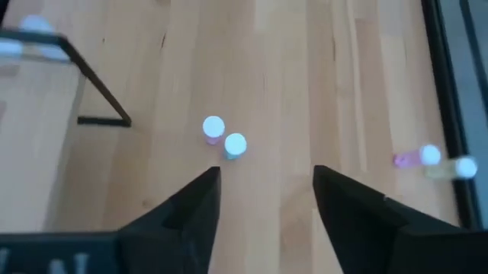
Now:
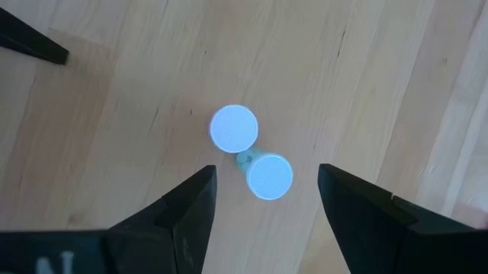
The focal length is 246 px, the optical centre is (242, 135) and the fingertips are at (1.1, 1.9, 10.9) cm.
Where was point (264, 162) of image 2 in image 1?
[229, 137]
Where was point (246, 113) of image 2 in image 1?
[218, 119]
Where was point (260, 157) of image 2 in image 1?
[227, 137]
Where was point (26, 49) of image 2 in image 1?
[114, 123]
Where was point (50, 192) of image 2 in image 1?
[131, 190]
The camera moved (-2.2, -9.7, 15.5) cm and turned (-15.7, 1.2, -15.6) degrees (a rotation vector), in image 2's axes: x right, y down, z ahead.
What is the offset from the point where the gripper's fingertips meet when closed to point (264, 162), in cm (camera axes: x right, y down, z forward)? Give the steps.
Same point in image 1: (229, 137)
Lens distortion: small
Without the rotation = (229, 137) rotated by (15.7, -1.2, 15.6) degrees = (233, 64)
Parallax in y = 64 - 162 = -98 px
Pixels from centre = 64 - 135 = -71 px
Depth = (focal length * move down - pixels from centre * move ahead) / parallax = (246 * (-9.7) - (-71) * 15.5) / (-98) = (-2386.2 - (-1100.5)) / (-98) = -1285.7 / (-98) = 13.1 cm
Right of the camera = (x - centre x) * depth / focal length = (264 - 242) * 13.1 / 246 = 1.2 cm
Down from the camera = (y - centre y) * depth / focal length = (162 - 135) * 13.1 / 246 = 1.4 cm
From the fingertips = (right, down, depth) - fingertips = (1.2, 1.4, 13.1) - (1.1, 1.9, 10.9) = (0.1, -0.5, 2.2) cm
Would the fingertips close on that exact spot? no
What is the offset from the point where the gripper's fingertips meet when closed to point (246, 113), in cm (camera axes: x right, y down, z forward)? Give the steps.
Same point in image 1: (218, 119)
Lens distortion: small
Without the rotation = (218, 119) rotated by (15.7, -1.2, 15.6) degrees = (226, 42)
Parallax in y = 42 - 113 = -71 px
Pixels from centre = 42 - 135 = -93 px
Depth = (focal length * move down - pixels from centre * move ahead) / parallax = (246 * (-9.7) - (-93) * 15.5) / (-71) = (-2386.2 - (-1441.5)) / (-71) = -944.7 / (-71) = 13.3 cm
Right of the camera = (x - centre x) * depth / focal length = (246 - 242) * 13.3 / 246 = 0.2 cm
Down from the camera = (y - centre y) * depth / focal length = (113 - 135) * 13.3 / 246 = -1.2 cm
From the fingertips = (right, down, depth) - fingertips = (0.2, -1.2, 13.3) - (1.1, 1.9, 10.9) = (-0.9, -3.1, 2.4) cm
Would the fingertips close on that exact spot? no
